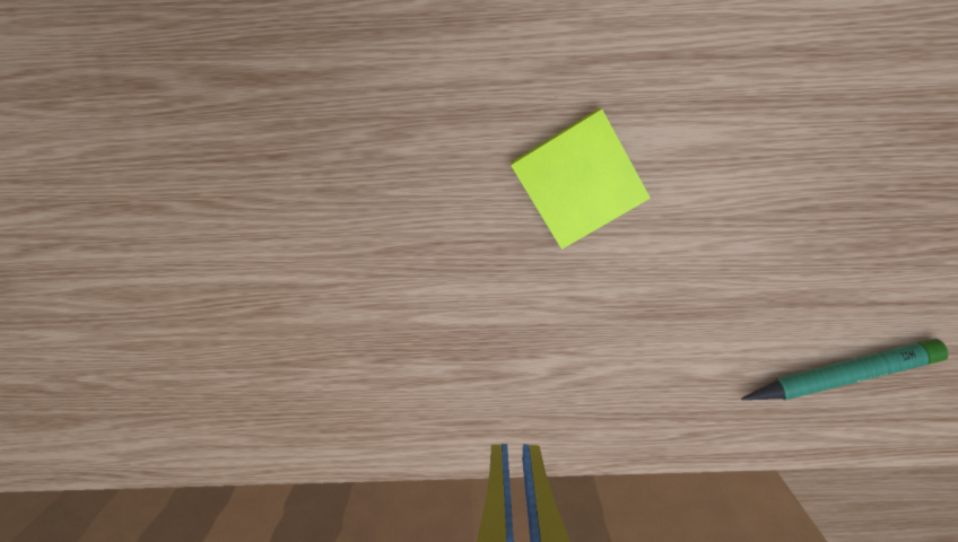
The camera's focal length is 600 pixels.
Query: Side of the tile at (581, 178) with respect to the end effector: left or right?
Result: Easy: right.
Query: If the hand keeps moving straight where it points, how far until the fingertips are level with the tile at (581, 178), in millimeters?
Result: The tile at (581, 178): 237 millimeters.
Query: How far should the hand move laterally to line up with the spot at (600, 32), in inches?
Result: It's 2.3 inches to the right.
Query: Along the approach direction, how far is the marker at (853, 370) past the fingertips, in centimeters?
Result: Around 23.2 centimeters forward.
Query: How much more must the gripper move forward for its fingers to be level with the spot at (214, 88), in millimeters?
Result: 248 millimeters forward.
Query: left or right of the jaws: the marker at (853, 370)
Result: Easy: right.
